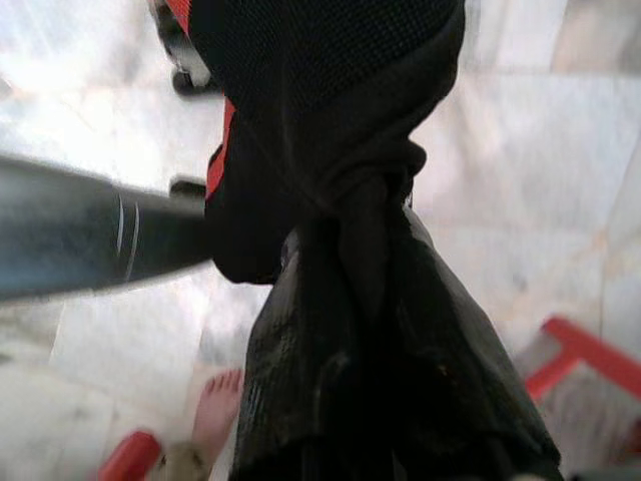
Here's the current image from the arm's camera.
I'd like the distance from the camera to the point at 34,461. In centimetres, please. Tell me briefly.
It's about 80.9 cm away.
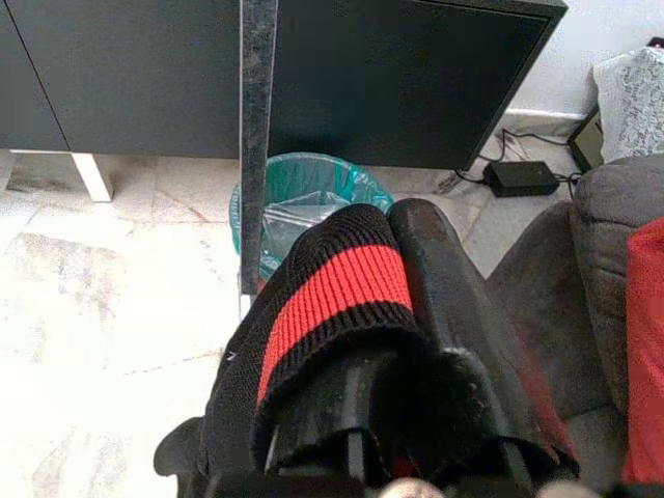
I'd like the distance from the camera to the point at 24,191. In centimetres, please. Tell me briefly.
It's about 83.8 cm away.
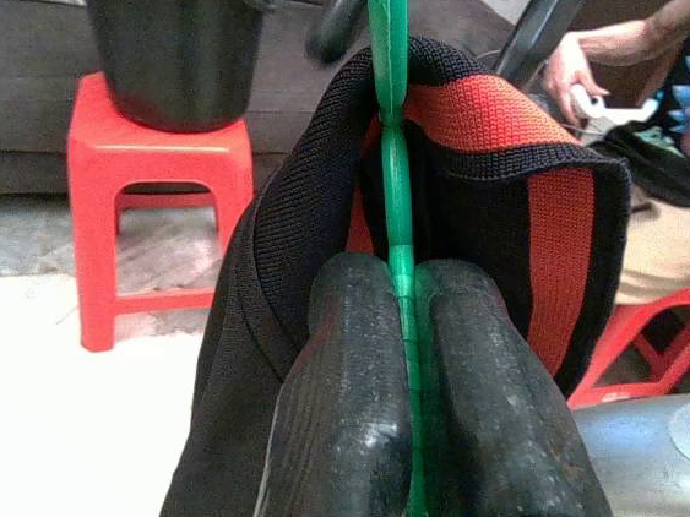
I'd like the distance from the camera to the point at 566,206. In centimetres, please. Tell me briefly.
It's about 8.6 cm away.
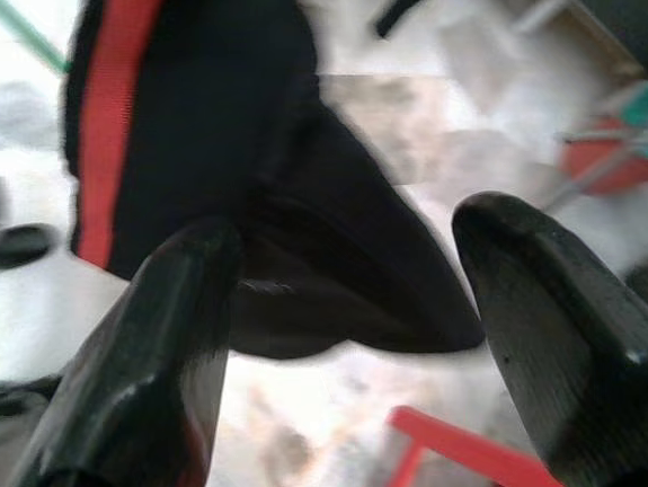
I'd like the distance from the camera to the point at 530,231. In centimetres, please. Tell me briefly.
It's about 7.5 cm away.
